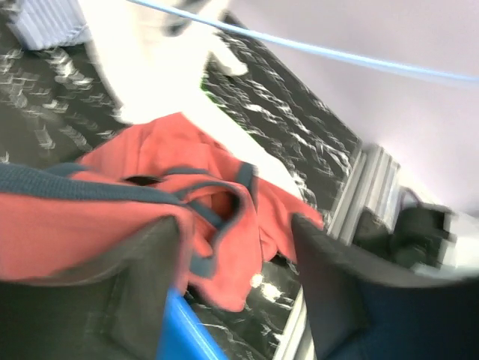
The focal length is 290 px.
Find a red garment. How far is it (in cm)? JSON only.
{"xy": [162, 145], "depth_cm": 33.0}
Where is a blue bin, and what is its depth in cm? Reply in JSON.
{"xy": [185, 339], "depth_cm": 21.1}
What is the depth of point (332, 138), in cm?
62.4
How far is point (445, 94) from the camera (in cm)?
57.0
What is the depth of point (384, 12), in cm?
52.9
